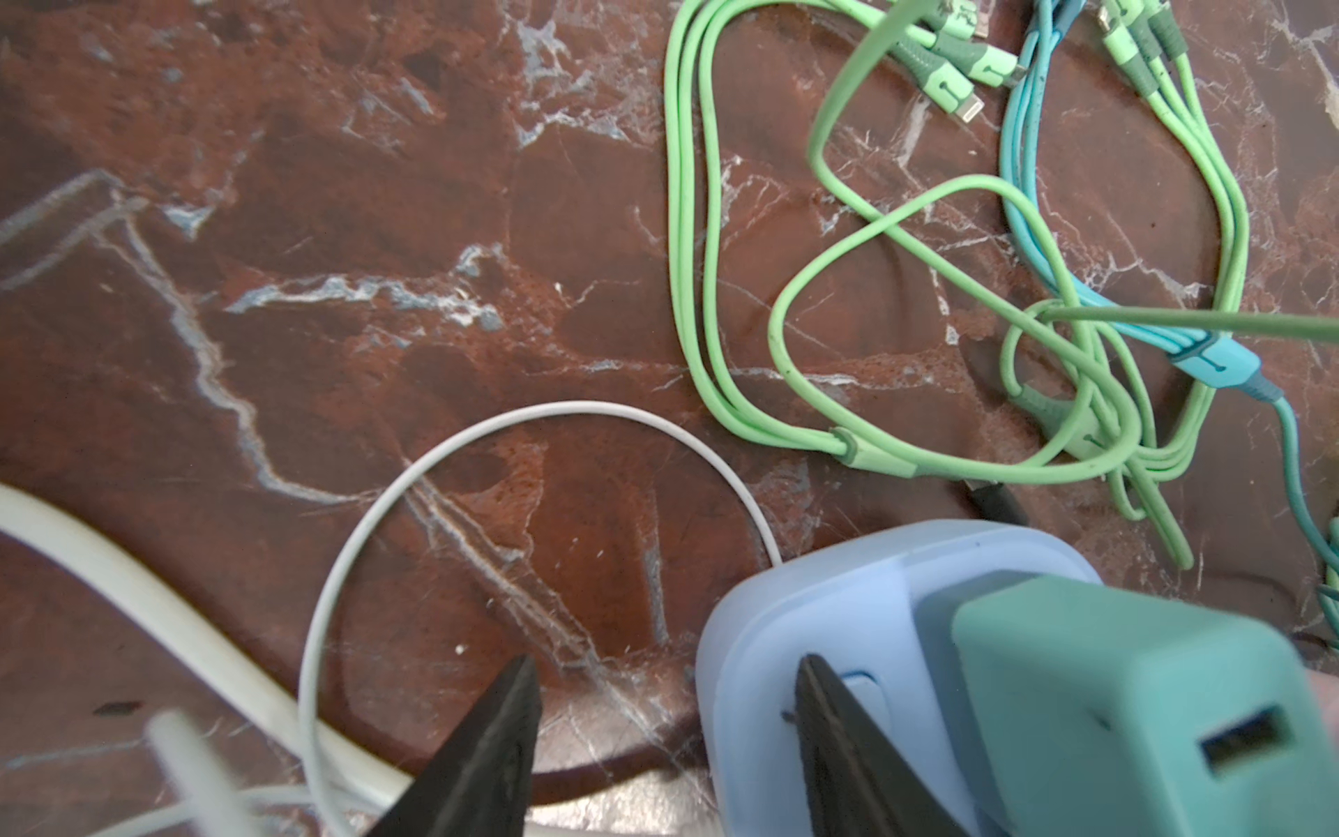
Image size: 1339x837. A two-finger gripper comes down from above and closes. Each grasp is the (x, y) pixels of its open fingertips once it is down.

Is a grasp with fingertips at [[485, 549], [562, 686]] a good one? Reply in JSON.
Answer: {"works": false, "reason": "misses"}

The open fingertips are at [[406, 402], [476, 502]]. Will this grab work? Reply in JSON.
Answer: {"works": true}

